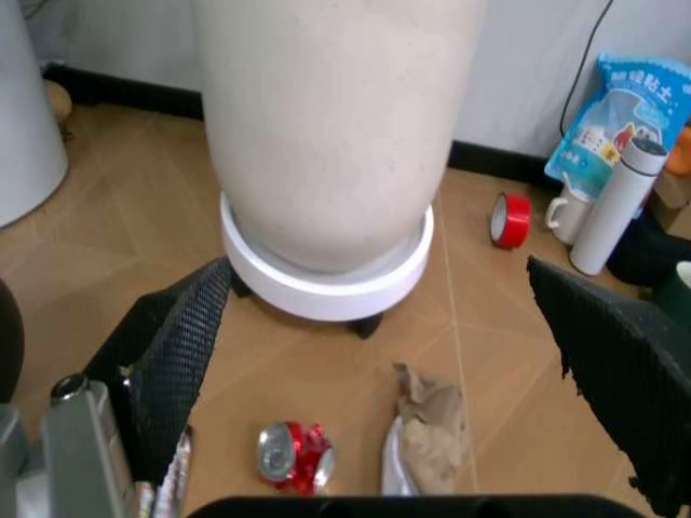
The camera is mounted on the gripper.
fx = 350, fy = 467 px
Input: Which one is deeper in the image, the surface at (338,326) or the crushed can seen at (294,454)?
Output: The surface at (338,326).
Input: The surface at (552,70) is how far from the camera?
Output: 0.821 m.
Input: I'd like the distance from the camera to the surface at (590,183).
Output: 0.752 m.
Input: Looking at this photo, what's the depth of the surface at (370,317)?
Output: 0.577 m.
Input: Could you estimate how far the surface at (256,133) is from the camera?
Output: 0.416 m.
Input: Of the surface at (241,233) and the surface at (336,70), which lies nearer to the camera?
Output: The surface at (336,70).
